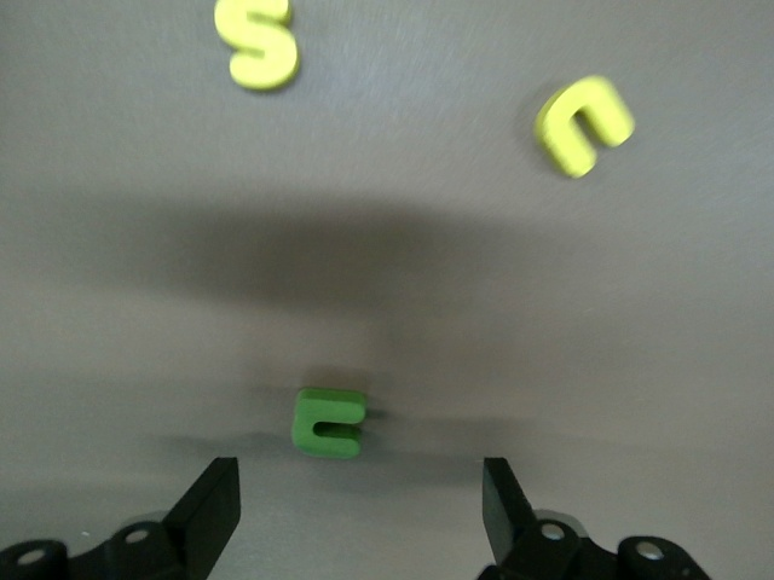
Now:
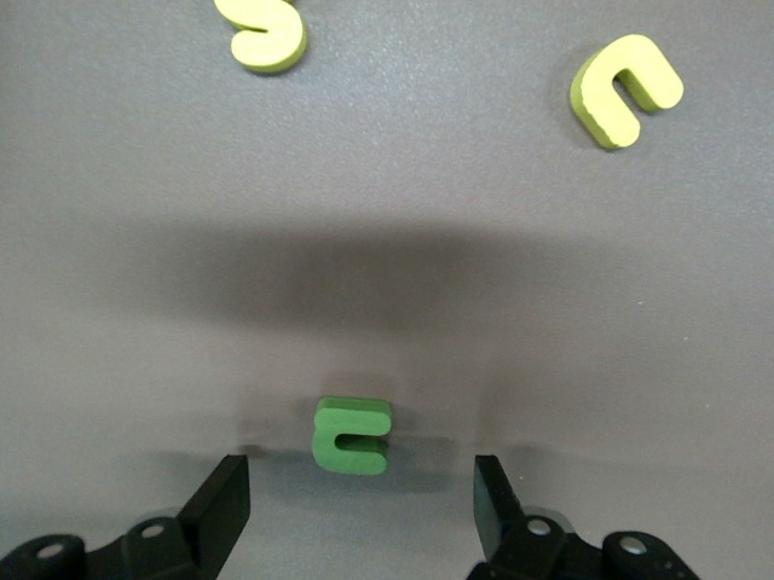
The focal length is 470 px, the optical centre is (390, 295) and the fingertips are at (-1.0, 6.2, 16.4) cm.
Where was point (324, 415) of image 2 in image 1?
[304, 404]
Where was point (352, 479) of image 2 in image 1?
[328, 461]
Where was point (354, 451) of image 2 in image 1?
[331, 437]
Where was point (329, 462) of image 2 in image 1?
[307, 447]
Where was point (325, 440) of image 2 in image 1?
[304, 427]
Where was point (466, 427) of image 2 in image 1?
[436, 408]
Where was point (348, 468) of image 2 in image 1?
[325, 452]
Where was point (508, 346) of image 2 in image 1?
[475, 331]
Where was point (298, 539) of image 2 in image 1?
[275, 516]
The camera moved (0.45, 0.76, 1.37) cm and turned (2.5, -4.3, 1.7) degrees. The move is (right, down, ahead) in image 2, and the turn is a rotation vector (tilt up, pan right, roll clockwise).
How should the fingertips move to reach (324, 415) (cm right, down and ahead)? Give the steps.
Same point in image 1: (304, 404)
Lens distortion: small
Corrected for the turn = (304, 404) rotated by (-2.5, 4.3, -1.7) degrees = (343, 427)
Parallax in x = 343 - 324 = 19 px
Pixels from centre = 343 - 390 = -47 px
Depth = (focal length * move right - pixels from centre * move ahead) / parallax = (470 * 0.45 - (-47) * 1.37) / 19 = (211.5 - (-64.39)) / 19 = 275.89 / 19 = 14.5 cm
Right of the camera = (x - centre x) * depth / focal length = (324 - 390) * 14.5 / 470 = -2.0 cm
Down from the camera = (y - centre y) * depth / focal length = (415 - 295) * 14.5 / 470 = 3.7 cm
From the fingertips = (right, down, depth) - fingertips = (-2.0, 3.7, 14.5) - (-1.0, 6.2, 16.4) = (-1.0, -2.5, -1.9) cm
Would closing now pinch that exact spot? no
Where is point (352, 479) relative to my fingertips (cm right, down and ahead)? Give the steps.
Same point in image 1: (328, 461)
Lens distortion: small
Corrected for the turn = (328, 461) rotated by (-2.5, 4.3, -1.7) degrees = (368, 485)
Parallax in x = 368 - 352 = 16 px
Pixels from centre = 368 - 390 = -22 px
Depth = (focal length * move right - pixels from centre * move ahead) / parallax = (470 * 0.45 - (-22) * 1.37) / 16 = (211.5 - (-30.14)) / 16 = 241.64 / 16 = 15.1 cm
Right of the camera = (x - centre x) * depth / focal length = (352 - 390) * 15.1 / 470 = -1.2 cm
Down from the camera = (y - centre y) * depth / focal length = (479 - 295) * 15.1 / 470 = 5.9 cm
From the fingertips = (right, down, depth) - fingertips = (-1.2, 5.9, 15.1) - (-1.0, 6.2, 16.4) = (-0.2, -0.3, -1.3) cm
Would closing now pinch that exact spot? yes
